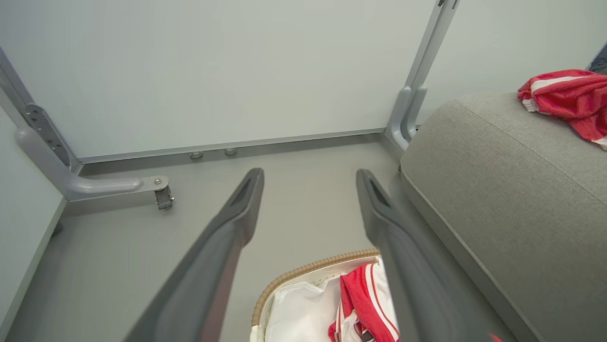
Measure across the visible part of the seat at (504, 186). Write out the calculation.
Physical size ≈ 43.3 cm
Edges: (504, 93), (504, 321)
Size in the image = 321 - 93 = 228 px
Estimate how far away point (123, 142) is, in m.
0.557
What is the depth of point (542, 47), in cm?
76.6
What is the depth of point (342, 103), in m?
0.688
